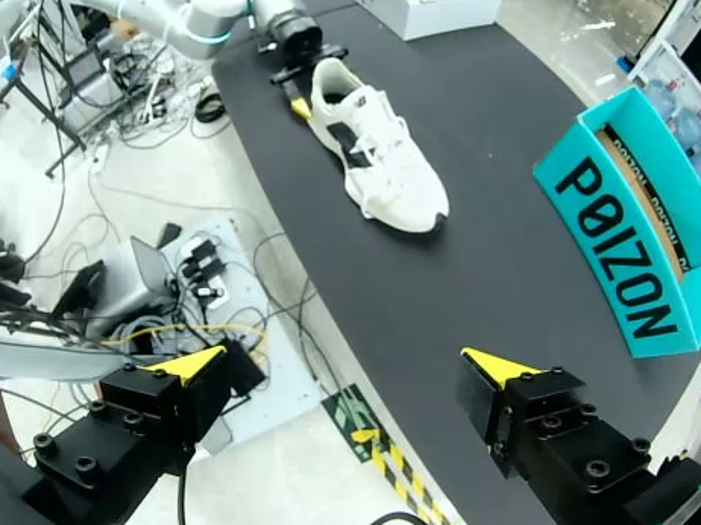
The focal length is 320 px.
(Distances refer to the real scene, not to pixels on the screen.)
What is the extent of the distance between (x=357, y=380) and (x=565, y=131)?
101.5 centimetres

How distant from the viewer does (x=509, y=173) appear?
0.478 metres

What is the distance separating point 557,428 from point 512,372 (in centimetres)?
2.8

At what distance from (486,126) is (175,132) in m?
1.537

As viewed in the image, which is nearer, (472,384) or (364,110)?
(472,384)

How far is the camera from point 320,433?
107.9 cm

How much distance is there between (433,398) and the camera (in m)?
0.398

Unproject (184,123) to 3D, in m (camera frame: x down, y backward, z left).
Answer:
(-0.721, -1.419, 0.880)

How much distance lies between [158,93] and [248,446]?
76.45 inches

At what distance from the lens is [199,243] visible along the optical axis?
109.3 centimetres

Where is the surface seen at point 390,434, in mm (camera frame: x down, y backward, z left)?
(646, -1073, -151)

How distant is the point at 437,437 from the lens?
385 millimetres

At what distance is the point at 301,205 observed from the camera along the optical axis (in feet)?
1.535

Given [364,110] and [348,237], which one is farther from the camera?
[348,237]

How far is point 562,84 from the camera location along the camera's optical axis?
0.542m

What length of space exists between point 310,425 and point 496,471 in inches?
33.96

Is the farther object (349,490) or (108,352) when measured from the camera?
(349,490)

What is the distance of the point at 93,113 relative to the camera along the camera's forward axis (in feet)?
4.271

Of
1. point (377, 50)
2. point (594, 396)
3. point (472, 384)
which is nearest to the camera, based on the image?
point (472, 384)

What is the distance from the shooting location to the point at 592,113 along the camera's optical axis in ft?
1.152

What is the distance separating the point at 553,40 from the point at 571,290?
2407mm

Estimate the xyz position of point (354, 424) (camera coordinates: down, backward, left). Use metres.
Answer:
(0.601, -1.087, -0.016)

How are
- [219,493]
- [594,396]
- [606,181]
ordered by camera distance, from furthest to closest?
[219,493]
[594,396]
[606,181]
